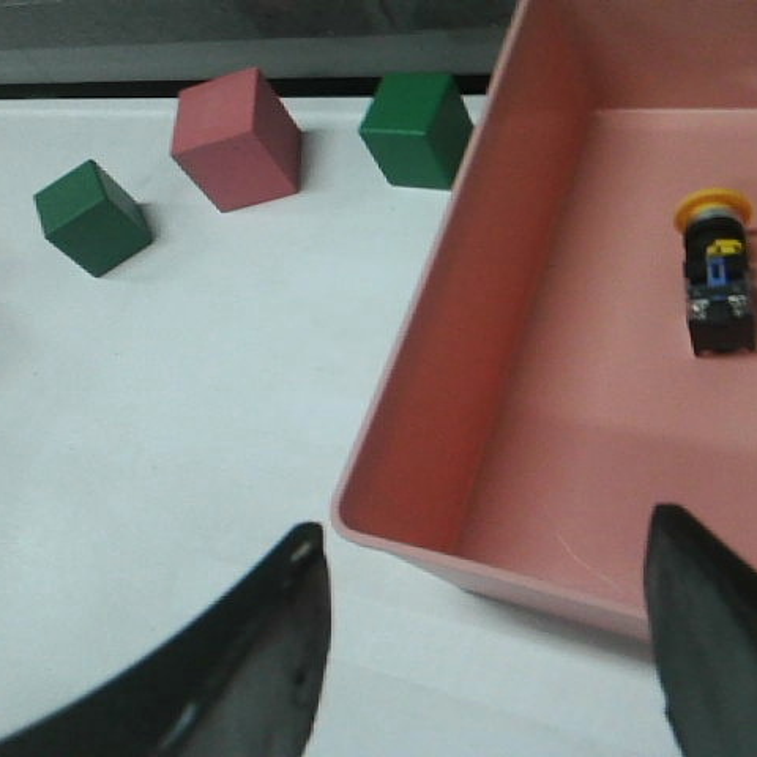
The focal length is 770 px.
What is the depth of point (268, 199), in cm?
53.4
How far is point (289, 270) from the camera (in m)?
0.50
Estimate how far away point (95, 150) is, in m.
0.62
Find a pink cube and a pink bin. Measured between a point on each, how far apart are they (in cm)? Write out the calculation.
Pink cube: pixel (235, 142), depth ≈ 48.9 cm
Pink bin: pixel (546, 406), depth ≈ 39.4 cm
Offset in the image plane ≈ 24.5 cm
Depth offset = 48.9 − 39.4 = 9.5 cm
Total distance = √(offset in the image plane² + depth offset²) = √(24.5² + 9.5²) = 26.3 cm
